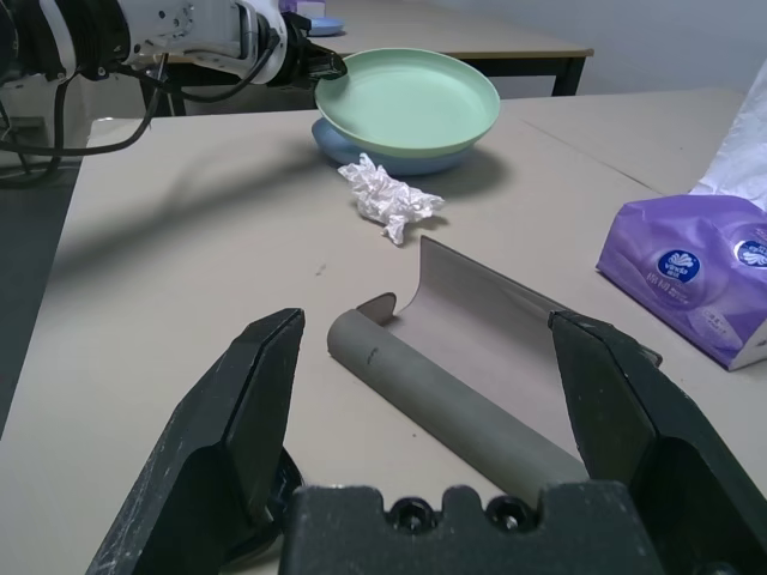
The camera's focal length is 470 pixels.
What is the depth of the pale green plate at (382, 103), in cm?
48.8
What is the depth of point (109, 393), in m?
0.244
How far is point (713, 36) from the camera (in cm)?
129.5
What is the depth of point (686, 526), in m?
0.074
